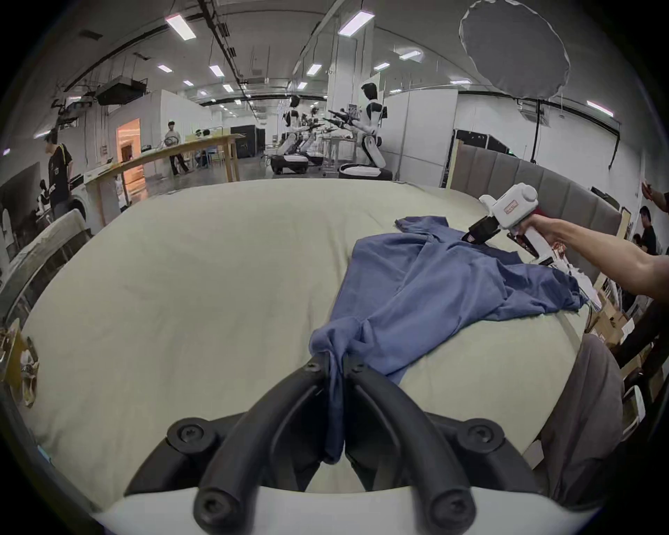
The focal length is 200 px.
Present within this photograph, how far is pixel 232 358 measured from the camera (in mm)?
167

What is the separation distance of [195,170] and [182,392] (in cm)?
691.9

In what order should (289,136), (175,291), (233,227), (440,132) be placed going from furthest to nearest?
(289,136)
(440,132)
(233,227)
(175,291)

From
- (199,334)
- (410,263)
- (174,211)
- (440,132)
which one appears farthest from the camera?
(440,132)

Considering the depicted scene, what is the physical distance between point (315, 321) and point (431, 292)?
0.157m

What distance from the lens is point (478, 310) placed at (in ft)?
0.735

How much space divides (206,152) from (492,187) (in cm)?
642.3

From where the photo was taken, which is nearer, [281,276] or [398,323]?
[398,323]

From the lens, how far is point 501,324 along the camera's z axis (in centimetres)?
21.8

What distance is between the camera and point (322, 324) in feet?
0.701

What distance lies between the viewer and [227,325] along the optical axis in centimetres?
20.0

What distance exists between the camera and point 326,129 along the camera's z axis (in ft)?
12.691

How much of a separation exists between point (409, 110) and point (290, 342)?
12.380 ft

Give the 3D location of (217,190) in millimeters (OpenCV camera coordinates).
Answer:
(-514, -341, 730)

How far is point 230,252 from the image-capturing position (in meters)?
0.324

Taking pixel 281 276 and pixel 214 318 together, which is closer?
pixel 214 318

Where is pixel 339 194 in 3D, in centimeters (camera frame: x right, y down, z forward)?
(1.9, -26.3, 68.1)

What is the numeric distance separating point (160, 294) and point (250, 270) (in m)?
0.153

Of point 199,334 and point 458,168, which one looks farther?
point 458,168

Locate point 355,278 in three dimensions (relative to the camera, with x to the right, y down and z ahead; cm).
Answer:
(3.0, 1.5, 27.8)

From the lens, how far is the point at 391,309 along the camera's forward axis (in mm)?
220

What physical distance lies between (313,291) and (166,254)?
0.320 metres

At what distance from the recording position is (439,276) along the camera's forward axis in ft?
0.888
